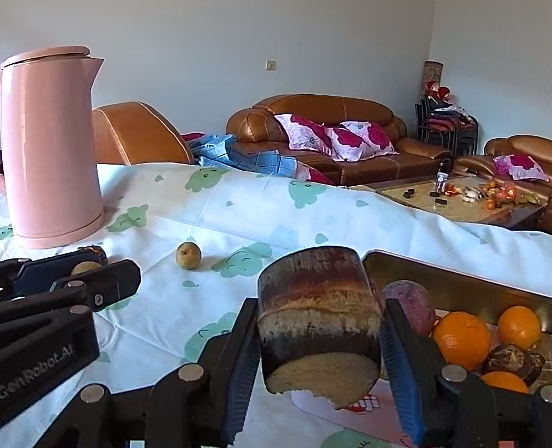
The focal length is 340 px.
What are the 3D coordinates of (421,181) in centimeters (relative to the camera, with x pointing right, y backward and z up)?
(95.5, -208.7, 28.4)

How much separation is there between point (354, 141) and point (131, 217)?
2.546 meters

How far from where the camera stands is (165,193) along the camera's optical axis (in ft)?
1.423

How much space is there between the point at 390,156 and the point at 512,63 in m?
2.280

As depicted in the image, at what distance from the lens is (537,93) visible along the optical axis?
294.0cm

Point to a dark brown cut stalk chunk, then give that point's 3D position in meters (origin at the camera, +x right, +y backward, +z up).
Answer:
(319, 320), at (0.012, -0.091, -0.026)

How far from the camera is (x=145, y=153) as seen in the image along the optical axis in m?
1.240

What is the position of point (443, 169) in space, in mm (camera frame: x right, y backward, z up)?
(1703, -3161, 557)

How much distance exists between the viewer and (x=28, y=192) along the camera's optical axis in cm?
32.6

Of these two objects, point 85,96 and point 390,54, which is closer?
point 85,96

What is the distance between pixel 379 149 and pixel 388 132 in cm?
60.0

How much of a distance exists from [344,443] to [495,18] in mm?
4842

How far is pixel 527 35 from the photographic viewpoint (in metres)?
2.824

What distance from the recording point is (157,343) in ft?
0.772

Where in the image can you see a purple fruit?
(406, 306)

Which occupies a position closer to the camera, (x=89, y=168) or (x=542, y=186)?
(x=89, y=168)

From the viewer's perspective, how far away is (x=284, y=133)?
253.9cm

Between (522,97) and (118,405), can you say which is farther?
(522,97)

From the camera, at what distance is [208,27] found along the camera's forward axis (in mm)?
2379
